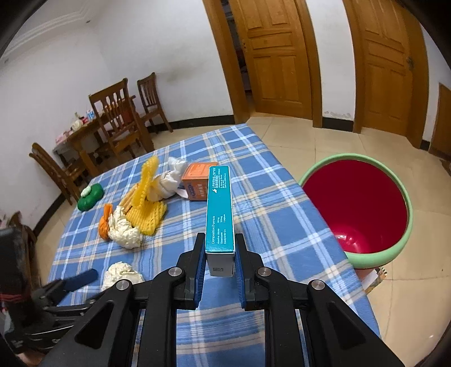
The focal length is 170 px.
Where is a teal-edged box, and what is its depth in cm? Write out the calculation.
Location: (220, 233)
Edges: (206, 220), (233, 220)
Apparent size = 233 - 206 = 27 px
Physical size ≈ 1.8 cm
Distance = focal length × physical size / apparent size = 170 × 1.8 / 27 = 11.3 cm
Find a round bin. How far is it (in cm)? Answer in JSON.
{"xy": [360, 199], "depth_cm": 32.2}
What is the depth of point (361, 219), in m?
0.347
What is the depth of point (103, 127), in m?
1.103
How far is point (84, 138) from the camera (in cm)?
108.2
